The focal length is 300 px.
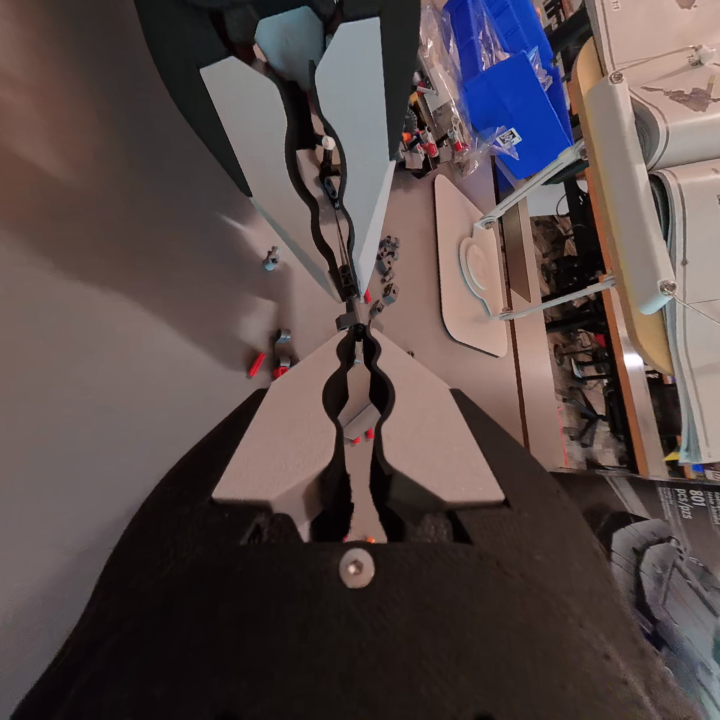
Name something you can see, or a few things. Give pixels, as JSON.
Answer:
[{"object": "grey block", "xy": [347, 320]}]

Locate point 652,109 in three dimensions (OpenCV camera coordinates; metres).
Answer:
(0.238, -0.204, 0.246)

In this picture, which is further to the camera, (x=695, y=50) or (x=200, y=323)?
(x=695, y=50)

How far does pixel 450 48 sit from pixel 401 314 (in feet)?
1.39

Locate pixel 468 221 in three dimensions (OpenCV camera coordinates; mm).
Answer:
(154, -196, 429)

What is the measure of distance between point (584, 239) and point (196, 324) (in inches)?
79.26

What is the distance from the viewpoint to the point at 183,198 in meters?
0.17

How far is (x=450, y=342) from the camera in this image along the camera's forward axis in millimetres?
347

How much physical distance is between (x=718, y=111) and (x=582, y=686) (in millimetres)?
405

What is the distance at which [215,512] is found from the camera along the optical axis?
0.06 meters

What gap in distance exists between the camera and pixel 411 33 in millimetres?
102

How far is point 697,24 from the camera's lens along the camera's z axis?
0.903ft

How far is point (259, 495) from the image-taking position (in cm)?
6.4

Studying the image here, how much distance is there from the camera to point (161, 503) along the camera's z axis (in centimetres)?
6.3

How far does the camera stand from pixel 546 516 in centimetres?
6.1

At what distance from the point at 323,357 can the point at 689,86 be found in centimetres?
40.0

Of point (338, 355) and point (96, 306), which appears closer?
point (338, 355)

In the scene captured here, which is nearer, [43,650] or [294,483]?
[294,483]
